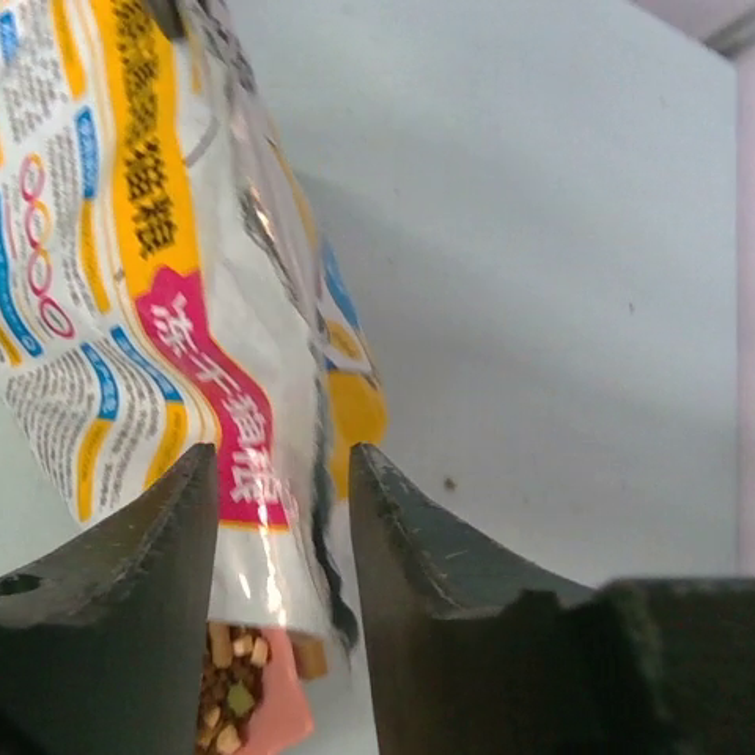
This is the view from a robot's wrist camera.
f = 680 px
**how far do I still have to push forward to be even with the pink bowl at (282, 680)
[A] 27 mm [B] 14 mm**
[A]

